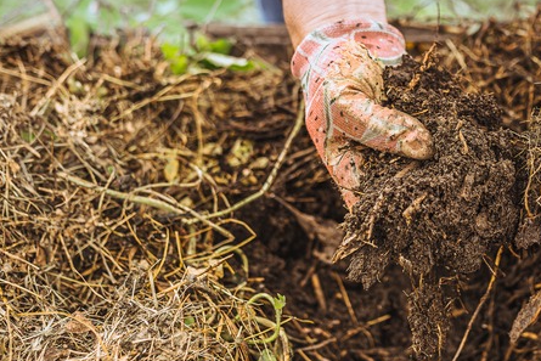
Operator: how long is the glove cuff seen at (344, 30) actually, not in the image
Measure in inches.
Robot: 3.6 inches
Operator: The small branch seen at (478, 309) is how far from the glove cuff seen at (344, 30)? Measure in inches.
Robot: 9.6 inches
